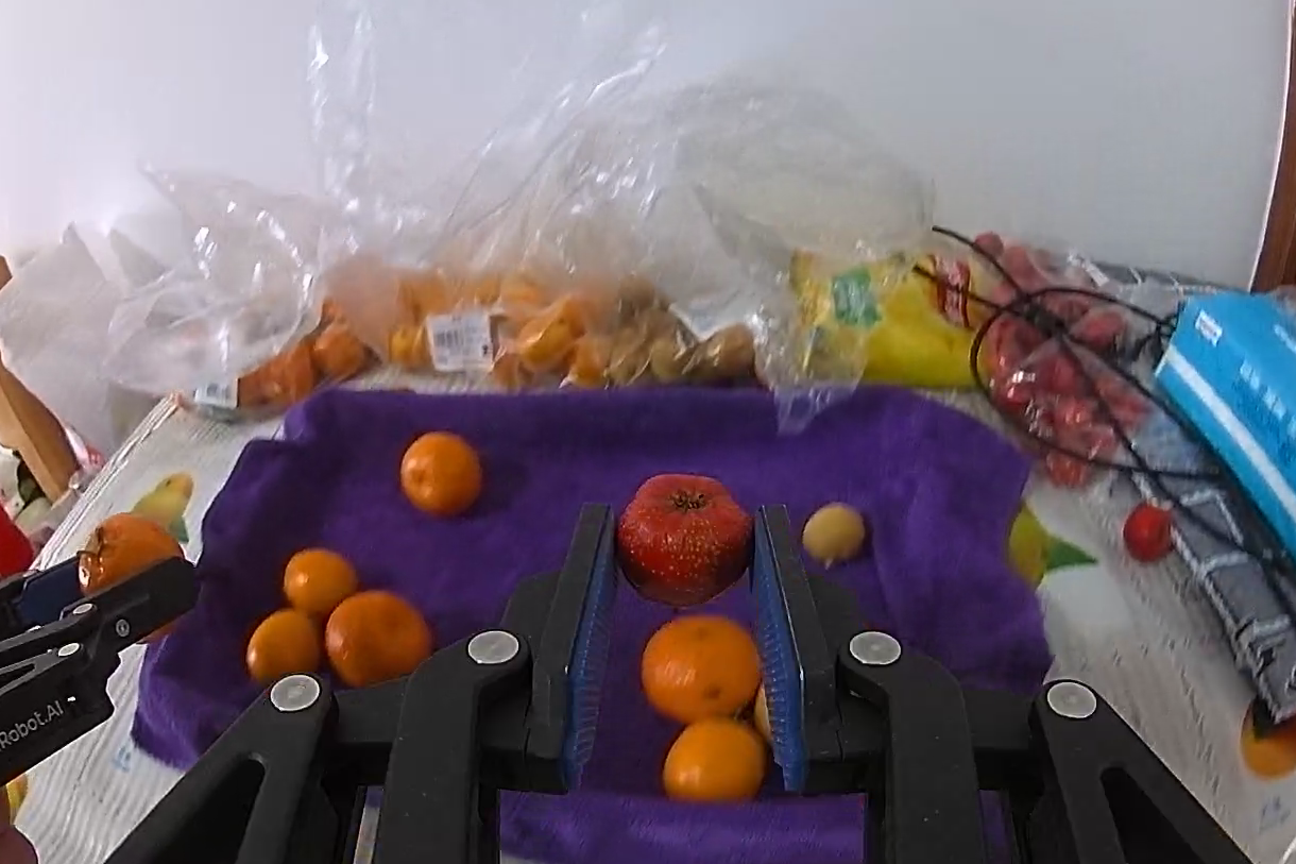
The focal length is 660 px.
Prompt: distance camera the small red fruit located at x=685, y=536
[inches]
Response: 4 inches

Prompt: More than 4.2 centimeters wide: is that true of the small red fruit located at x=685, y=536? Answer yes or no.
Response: no

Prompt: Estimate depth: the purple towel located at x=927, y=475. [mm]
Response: 259 millimeters

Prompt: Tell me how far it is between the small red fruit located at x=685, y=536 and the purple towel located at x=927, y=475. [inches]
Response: 7 inches

